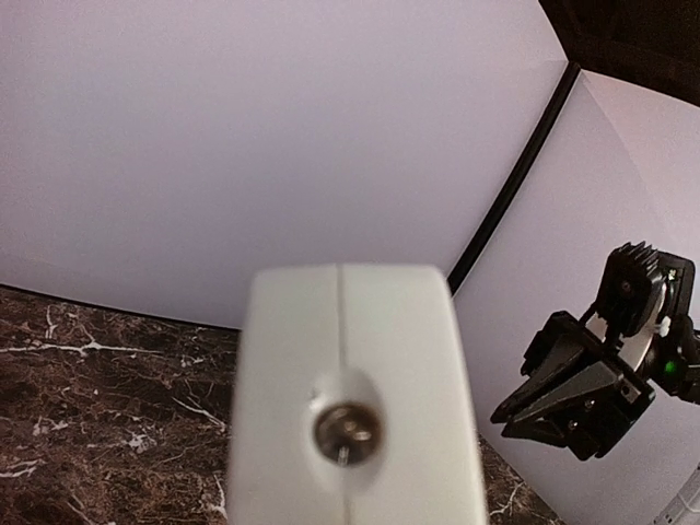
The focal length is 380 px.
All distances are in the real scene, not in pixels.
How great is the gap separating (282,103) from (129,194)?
262 mm

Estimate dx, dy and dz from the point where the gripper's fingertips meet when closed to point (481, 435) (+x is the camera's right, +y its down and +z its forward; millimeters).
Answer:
(352, 377, 739)

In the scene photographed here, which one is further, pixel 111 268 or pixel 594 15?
pixel 594 15

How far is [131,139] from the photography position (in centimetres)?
43.7

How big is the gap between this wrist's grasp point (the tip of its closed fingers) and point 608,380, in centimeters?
18.3

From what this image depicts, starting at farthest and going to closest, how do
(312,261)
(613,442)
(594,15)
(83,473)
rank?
(594,15)
(312,261)
(83,473)
(613,442)

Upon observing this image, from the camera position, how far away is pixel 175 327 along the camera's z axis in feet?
1.876

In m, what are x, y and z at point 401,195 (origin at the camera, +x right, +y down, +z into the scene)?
(0.124, -0.140, 0.747)

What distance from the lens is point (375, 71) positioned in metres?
0.571

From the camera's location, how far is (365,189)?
2.263 ft

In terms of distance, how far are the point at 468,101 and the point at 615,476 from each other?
86.5 cm

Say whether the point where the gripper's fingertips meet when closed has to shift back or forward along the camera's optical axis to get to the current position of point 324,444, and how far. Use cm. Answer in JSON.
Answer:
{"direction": "back", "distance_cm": 3.6}

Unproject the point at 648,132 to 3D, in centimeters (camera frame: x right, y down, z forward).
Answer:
(72.7, -31.1, 64.2)

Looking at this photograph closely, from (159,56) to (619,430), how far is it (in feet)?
2.004

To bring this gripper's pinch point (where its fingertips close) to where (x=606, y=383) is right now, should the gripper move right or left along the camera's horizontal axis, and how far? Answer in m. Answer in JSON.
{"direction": "right", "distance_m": 0.157}

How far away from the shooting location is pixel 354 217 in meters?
0.711

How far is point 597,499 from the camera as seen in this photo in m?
0.570

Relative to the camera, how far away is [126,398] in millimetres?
389

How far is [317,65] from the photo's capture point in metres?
0.519

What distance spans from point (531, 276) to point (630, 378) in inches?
27.98

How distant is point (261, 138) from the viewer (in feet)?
1.766

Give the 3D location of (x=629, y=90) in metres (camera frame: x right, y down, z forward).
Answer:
(0.730, -0.440, 0.681)

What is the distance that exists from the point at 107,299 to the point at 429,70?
0.687 m

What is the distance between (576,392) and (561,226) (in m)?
0.751

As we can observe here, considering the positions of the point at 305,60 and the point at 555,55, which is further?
the point at 555,55

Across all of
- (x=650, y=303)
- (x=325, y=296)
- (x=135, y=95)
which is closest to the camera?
(x=325, y=296)
